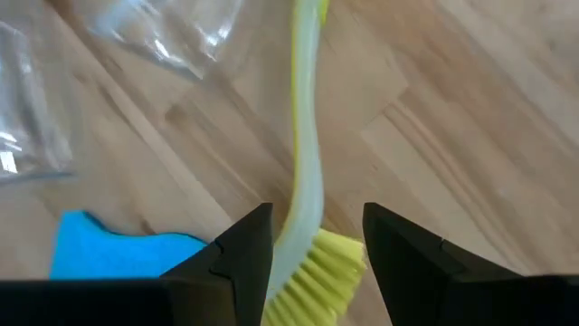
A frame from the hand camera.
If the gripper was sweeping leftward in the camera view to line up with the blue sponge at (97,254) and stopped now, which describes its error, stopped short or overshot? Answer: stopped short
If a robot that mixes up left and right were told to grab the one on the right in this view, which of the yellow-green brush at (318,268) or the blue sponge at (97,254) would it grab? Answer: the blue sponge
